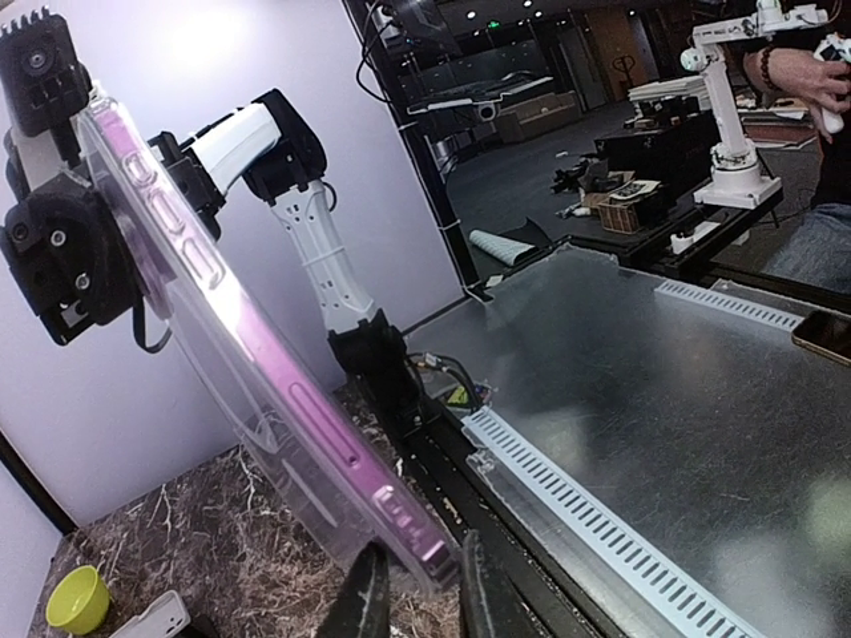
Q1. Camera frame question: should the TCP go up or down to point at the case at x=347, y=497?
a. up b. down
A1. a

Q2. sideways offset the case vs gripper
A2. Left by 16 millimeters

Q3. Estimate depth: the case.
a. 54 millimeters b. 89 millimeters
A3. b

